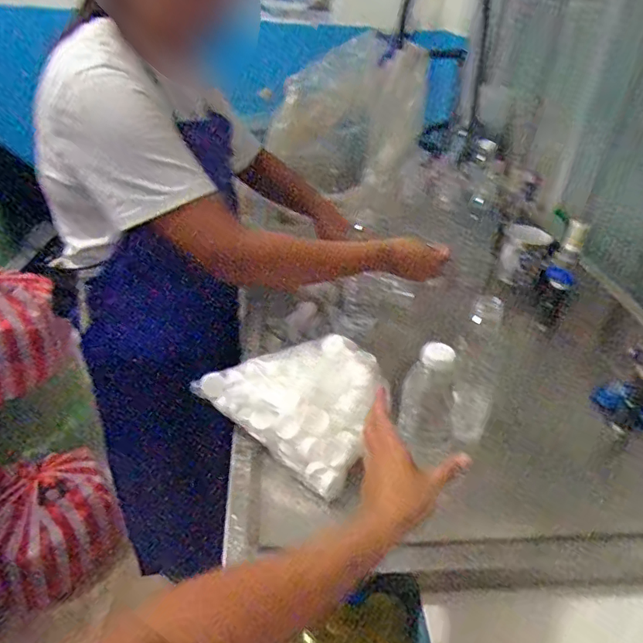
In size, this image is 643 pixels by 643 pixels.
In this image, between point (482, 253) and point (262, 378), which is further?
point (482, 253)

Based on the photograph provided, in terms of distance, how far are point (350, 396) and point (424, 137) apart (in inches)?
35.99

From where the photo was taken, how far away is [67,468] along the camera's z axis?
1.349 meters

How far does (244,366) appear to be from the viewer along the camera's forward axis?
2.196 feet

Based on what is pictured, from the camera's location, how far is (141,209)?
2.289ft

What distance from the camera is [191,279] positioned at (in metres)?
0.813

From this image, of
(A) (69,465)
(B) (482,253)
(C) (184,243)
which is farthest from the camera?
(A) (69,465)

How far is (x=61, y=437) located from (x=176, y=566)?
2.038 ft

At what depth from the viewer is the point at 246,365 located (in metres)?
0.670

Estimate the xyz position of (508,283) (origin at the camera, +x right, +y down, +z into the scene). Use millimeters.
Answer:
(374, -76, 1042)

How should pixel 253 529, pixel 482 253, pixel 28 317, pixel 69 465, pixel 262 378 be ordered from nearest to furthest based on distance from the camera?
pixel 253 529, pixel 262 378, pixel 482 253, pixel 28 317, pixel 69 465

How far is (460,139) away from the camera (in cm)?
131.3

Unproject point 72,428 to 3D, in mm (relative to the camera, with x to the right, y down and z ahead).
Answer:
(-677, 291, 1421)

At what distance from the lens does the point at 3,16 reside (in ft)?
1.872

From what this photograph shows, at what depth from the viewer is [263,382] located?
641 mm

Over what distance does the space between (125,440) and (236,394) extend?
0.383 meters

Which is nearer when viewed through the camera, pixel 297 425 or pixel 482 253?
pixel 297 425

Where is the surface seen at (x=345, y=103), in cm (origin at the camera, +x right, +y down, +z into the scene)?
(5.9, -54.4, 130.2)

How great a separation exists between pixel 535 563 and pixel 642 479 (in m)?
0.226

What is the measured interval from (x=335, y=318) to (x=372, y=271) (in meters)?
0.105

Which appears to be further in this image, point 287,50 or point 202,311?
point 287,50

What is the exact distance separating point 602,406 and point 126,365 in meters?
0.739

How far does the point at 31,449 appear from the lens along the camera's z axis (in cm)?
132.9
